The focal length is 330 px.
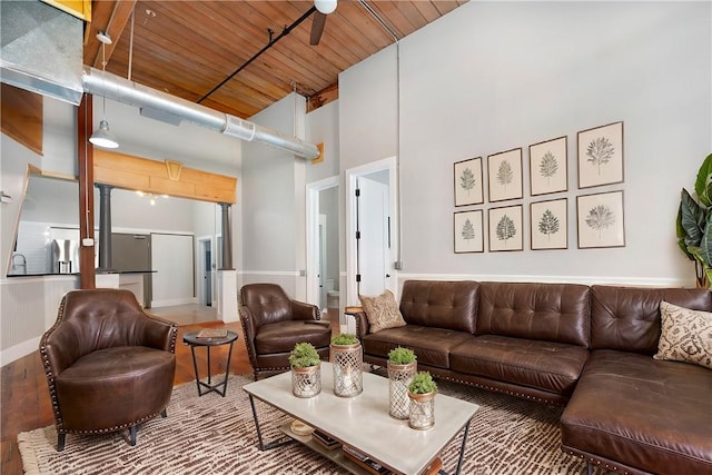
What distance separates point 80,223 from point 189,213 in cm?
477

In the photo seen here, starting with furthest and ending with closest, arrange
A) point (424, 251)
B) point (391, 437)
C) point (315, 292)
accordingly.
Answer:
point (315, 292), point (424, 251), point (391, 437)

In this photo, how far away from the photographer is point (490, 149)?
136 inches

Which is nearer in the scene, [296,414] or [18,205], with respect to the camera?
[296,414]

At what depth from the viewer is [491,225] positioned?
135 inches

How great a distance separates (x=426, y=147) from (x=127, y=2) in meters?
3.08

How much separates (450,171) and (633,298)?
2.03 meters

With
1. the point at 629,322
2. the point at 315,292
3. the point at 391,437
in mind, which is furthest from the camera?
the point at 315,292

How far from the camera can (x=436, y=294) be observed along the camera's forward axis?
3402mm

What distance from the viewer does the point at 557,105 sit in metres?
3.04

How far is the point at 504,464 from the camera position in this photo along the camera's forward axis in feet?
6.04

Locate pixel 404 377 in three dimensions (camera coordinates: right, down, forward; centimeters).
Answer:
(24, 68, 162)

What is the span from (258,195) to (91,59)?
3.24 meters

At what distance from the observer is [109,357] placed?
2.25 m

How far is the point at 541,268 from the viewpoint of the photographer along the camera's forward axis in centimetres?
311

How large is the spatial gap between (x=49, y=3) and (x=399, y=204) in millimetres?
3549

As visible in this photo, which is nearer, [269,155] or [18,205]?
[18,205]

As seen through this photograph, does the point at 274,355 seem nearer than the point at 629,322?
No

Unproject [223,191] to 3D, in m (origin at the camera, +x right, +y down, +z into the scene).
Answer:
(-2.63, -0.90, 6.61)

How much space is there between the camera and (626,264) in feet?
8.82

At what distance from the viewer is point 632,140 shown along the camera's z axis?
2.67 meters

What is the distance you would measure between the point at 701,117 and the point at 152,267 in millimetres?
9970

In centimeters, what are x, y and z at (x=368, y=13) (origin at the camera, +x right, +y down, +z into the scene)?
(15, -256, 382)
